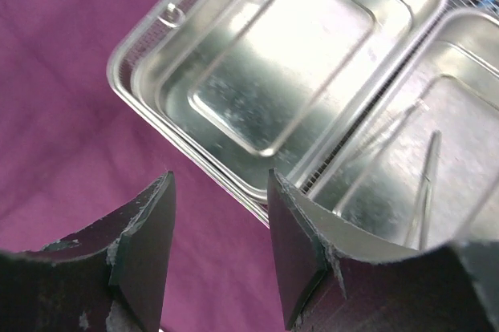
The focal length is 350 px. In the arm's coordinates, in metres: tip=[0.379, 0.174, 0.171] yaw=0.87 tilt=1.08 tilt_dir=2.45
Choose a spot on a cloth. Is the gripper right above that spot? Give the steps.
Cloth: pixel (54, 155)
Going straight down, the gripper lands at: (224, 190)
Gap right in the picture ~ -0.157 m
Gap up in the picture ~ 0.035 m
Picture right, in the arm's axes = (cos(yaw), sin(yaw)) = (cos(0.87), sin(0.87)) = (0.645, 0.764)
Picture up, in the arm's axes = (-sin(yaw), cos(yaw)) = (-0.764, 0.645)
Move = gap right * picture right + gap up * picture up = -0.157 * (0.645, 0.764) + 0.035 * (-0.764, 0.645) = (-0.128, -0.097) m
Goal = tip + move = (0.379, 0.174) + (-0.128, -0.097) = (0.251, 0.077) m
Distance to move = sqrt((-0.128)**2 + (-0.097)**2) = 0.161 m
Lined up (within 0.02 m)? 0.161 >= 0.02, so no
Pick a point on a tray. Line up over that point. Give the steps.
Tray: pixel (477, 91)
Going straight down, the gripper lands at: (224, 190)
Gap right in the picture ~ 0.226 m
Gap up in the picture ~ 0.089 m
Picture right, in the arm's axes = (cos(yaw), sin(yaw)) = (cos(0.87), sin(0.87)) = (0.645, 0.764)
Picture up, in the arm's axes = (-sin(yaw), cos(yaw)) = (-0.764, 0.645)
Move = gap right * picture right + gap up * picture up = 0.226 * (0.645, 0.764) + 0.089 * (-0.764, 0.645) = (0.078, 0.230) m
Goal = tip + move = (0.379, 0.174) + (0.078, 0.230) = (0.457, 0.404) m
Distance to move = sqrt(0.078**2 + 0.230**2) = 0.243 m
Already lined up (within 0.02 m)? 0.243 >= 0.02, so no
